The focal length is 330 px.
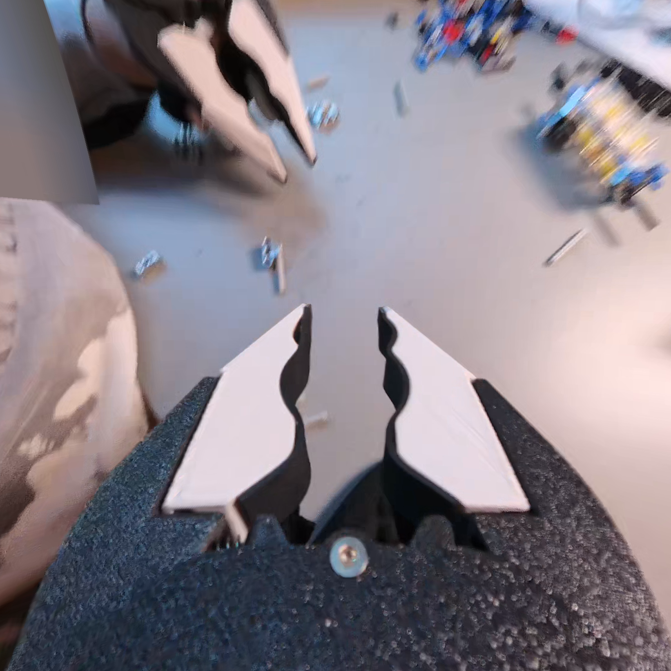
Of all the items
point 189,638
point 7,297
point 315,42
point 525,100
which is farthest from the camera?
point 315,42

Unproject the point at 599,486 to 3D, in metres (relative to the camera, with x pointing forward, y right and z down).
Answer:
(0.184, 0.156, 0.089)

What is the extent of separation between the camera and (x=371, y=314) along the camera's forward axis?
241mm

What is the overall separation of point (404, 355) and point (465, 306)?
0.152 meters

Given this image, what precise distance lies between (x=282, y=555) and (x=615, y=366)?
0.247 metres

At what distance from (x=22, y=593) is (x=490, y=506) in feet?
0.907

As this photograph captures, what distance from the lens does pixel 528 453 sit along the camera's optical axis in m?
0.070

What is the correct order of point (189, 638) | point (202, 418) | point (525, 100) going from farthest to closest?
point (525, 100) > point (202, 418) > point (189, 638)

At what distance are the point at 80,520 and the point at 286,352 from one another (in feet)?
0.201

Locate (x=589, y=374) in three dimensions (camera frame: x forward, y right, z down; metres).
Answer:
(0.207, 0.166, 0.026)

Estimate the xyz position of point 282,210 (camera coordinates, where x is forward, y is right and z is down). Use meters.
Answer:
(0.285, -0.043, -0.106)

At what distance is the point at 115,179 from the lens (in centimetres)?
31.9

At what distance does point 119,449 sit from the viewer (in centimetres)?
22.2

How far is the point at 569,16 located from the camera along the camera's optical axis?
0.322 meters

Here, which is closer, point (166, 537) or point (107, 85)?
point (166, 537)

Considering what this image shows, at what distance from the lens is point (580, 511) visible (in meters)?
0.059

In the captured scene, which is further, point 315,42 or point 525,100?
point 315,42

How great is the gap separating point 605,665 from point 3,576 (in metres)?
0.271

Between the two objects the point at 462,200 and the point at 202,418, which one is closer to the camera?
the point at 202,418

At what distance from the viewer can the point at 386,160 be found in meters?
0.291

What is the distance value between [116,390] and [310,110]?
0.962 feet

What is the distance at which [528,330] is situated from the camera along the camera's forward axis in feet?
0.728

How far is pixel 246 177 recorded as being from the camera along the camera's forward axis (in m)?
0.303
